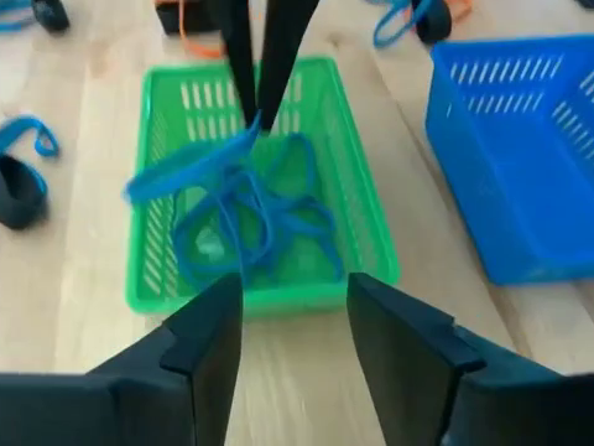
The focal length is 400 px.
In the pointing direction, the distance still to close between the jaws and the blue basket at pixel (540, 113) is 20.0 cm.
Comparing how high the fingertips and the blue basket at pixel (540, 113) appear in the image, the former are lower.
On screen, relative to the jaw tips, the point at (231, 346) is lower.
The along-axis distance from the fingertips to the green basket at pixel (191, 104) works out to 16.6 cm.
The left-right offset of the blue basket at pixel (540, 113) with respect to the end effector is 18.9 cm to the right.
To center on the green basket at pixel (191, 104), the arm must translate left.
